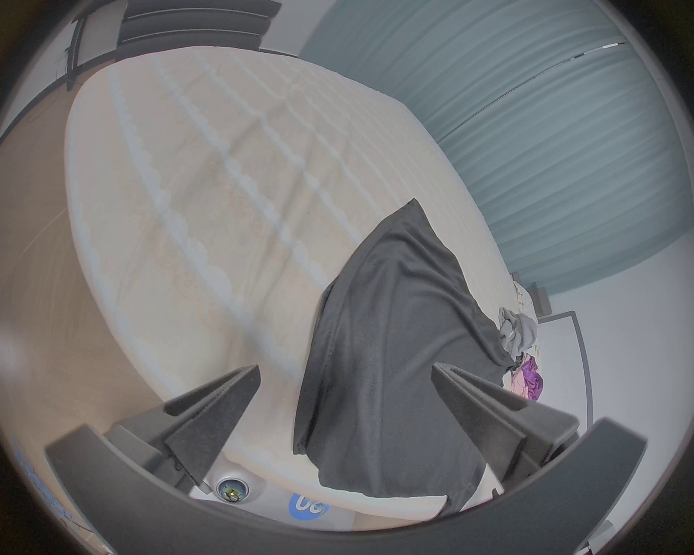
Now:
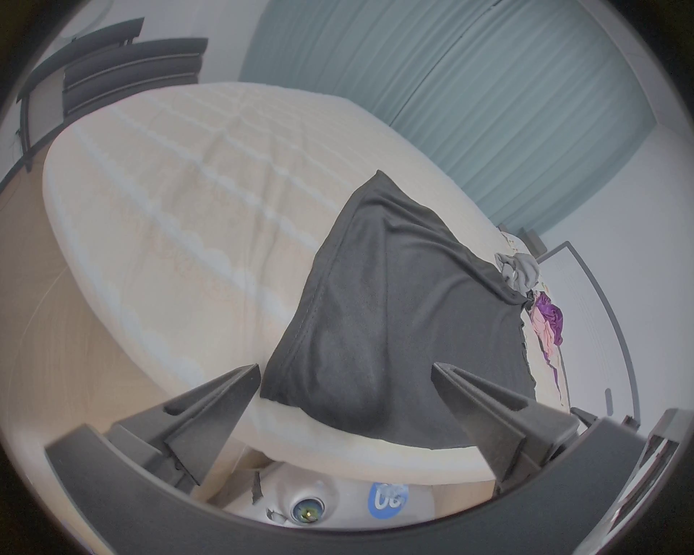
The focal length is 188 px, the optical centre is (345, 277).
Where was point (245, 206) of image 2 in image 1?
[262, 220]
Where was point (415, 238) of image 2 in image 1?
[427, 285]
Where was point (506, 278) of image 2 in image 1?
[503, 336]
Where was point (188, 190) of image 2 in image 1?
[204, 187]
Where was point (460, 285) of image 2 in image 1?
[455, 341]
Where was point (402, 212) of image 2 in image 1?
[423, 253]
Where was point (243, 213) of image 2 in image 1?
[258, 229]
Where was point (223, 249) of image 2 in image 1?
[227, 271]
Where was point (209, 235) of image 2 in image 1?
[215, 250]
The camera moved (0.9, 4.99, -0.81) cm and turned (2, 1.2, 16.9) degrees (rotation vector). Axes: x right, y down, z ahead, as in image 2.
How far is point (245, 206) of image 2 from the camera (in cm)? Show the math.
Same point in image 1: (262, 220)
Lens distortion: too large to triangulate
Depth ≈ 16.8 cm
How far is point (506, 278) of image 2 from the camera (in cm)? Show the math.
Same point in image 1: (503, 336)
Lens distortion: too large to triangulate
Depth ≈ 52.6 cm
